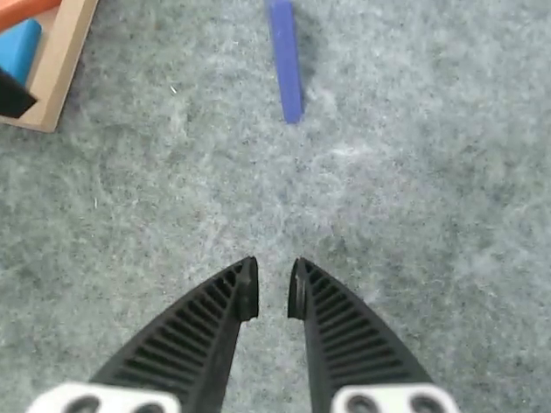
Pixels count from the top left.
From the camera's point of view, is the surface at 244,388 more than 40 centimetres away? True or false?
False

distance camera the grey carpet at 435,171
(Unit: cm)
17.4 centimetres

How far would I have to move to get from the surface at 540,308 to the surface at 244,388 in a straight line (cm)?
12.8 centimetres

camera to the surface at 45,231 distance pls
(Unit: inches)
6.6 inches

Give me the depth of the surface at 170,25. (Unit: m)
0.183 metres

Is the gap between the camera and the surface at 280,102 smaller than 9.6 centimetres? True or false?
False

